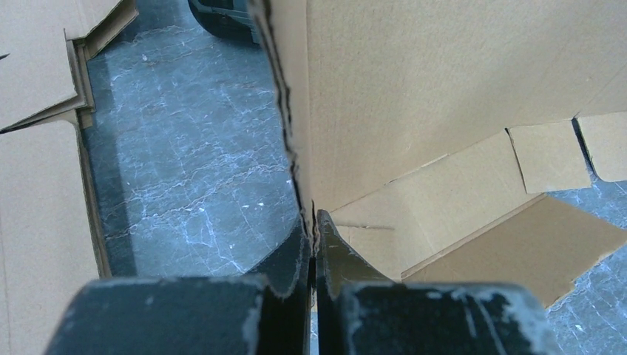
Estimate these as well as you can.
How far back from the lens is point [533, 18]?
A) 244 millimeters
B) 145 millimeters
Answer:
B)
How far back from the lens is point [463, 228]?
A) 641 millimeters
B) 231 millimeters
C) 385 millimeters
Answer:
B)
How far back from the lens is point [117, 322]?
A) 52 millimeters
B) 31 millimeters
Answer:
B)
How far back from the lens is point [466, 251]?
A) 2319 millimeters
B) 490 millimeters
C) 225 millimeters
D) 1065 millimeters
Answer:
C)
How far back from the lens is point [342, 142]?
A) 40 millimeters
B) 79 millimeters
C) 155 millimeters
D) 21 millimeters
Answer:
C)
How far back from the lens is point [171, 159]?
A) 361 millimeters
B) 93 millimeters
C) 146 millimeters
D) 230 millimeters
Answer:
D)
